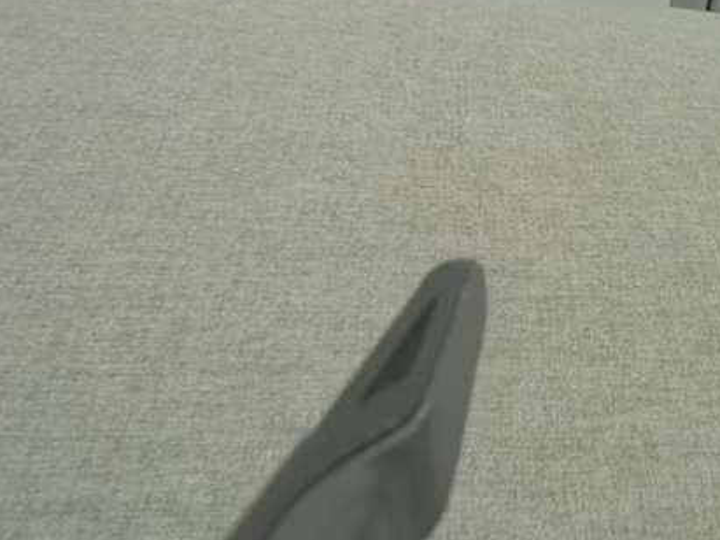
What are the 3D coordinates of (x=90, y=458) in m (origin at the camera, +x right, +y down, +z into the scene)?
(-0.050, 0.037, 0.189)

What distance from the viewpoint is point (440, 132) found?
27.1 centimetres

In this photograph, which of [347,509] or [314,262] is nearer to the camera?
[347,509]

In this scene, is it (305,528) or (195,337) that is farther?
(195,337)

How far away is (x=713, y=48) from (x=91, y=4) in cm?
23.9

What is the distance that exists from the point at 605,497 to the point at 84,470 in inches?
3.98

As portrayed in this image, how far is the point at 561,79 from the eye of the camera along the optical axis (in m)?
0.302

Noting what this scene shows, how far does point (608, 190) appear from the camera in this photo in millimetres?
246

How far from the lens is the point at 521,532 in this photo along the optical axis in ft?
0.550

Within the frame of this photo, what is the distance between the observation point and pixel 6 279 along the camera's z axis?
22.9cm

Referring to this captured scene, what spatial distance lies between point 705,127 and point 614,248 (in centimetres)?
8.1

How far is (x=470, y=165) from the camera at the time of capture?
0.257 metres

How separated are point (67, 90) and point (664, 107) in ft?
0.622

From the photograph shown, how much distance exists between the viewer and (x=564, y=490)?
17.3 cm

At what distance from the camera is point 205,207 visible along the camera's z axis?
246 millimetres

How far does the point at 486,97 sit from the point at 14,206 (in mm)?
138

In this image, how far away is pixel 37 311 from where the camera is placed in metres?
0.220

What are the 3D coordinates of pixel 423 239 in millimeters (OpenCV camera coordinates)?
(17, -8, 232)

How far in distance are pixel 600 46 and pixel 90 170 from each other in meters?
0.187

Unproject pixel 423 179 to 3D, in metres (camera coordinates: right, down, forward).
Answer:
(0.018, -0.026, 0.252)
